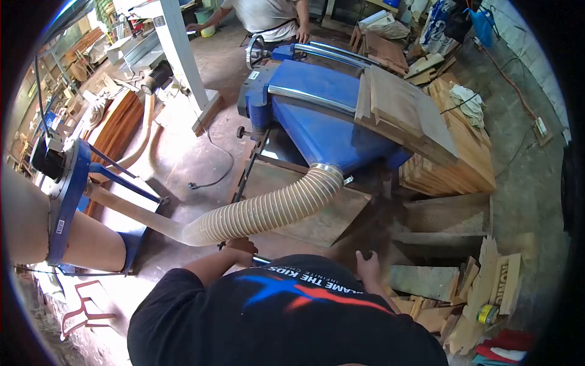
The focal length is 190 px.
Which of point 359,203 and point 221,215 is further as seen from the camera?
point 359,203

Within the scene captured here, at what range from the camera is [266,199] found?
0.527 meters

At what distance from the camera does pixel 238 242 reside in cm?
63.0

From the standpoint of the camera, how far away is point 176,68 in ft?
3.503

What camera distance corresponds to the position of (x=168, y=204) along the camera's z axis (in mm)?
1419

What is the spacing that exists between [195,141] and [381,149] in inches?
65.07

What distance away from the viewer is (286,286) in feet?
0.851

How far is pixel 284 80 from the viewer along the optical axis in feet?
2.075

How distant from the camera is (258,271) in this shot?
0.936 ft

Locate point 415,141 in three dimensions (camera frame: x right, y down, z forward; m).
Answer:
(0.371, -0.138, 0.445)

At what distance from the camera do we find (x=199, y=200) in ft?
4.886

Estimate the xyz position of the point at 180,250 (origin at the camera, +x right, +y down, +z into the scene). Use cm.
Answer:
(-86.9, 49.3, 127.4)

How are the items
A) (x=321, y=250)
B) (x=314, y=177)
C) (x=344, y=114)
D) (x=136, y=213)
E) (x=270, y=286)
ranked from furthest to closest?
(x=321, y=250) → (x=136, y=213) → (x=344, y=114) → (x=314, y=177) → (x=270, y=286)

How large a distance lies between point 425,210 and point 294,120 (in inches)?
51.60

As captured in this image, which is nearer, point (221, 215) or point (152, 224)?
point (221, 215)

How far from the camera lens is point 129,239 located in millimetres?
1176

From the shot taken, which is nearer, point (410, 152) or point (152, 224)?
point (410, 152)

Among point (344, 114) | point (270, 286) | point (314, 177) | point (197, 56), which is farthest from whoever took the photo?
point (197, 56)

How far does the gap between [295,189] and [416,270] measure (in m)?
1.207

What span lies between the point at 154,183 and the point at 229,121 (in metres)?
0.983

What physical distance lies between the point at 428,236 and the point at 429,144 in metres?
1.120

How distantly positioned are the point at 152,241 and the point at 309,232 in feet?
4.305

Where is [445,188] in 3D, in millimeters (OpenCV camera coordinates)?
(1120, -7, 988)
